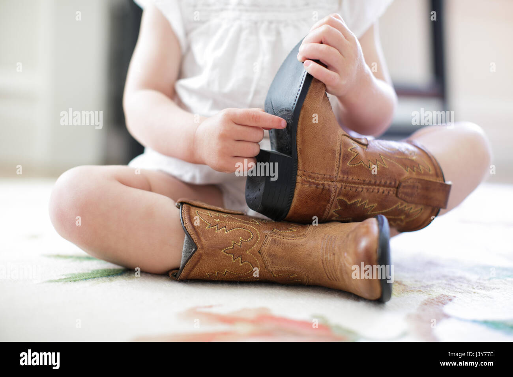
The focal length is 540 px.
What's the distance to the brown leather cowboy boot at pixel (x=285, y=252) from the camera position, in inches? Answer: 18.3 in.
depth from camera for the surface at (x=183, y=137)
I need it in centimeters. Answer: 51.6 cm.
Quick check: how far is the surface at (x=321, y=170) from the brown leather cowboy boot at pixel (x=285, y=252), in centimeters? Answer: 7.8 cm.
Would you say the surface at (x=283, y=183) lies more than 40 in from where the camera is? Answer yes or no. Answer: No.
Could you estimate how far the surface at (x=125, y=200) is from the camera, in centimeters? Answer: 47.9 cm.
